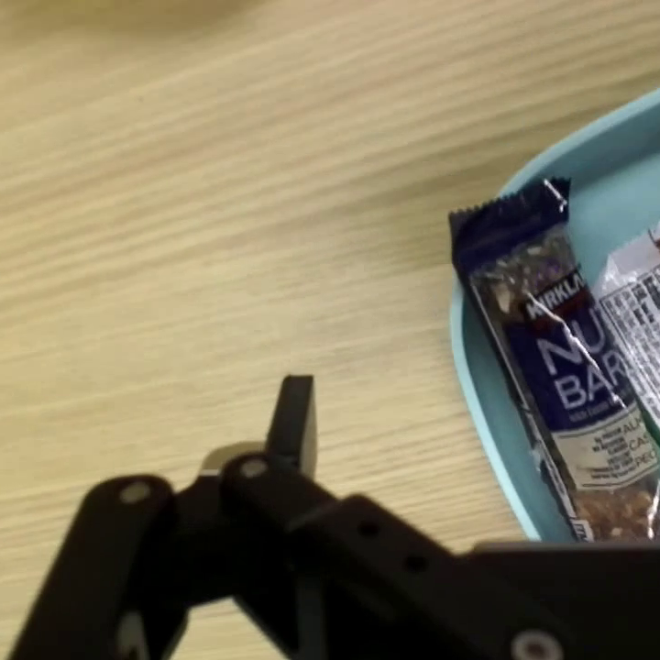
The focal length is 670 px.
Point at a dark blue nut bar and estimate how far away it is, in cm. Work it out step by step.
Location: (569, 367)
Edge pixels: (511, 392), (621, 354)
Span in pixels = sqrt((621 - 511)**2 + (392 - 354)**2) = 116 px
Real span ~ 3.6 cm
Depth = focal length * real span / span in pixels = 670 * 3.6 / 116 = 20.8 cm
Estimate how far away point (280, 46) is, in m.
0.23
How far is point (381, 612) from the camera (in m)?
0.08
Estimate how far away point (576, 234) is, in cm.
22.7
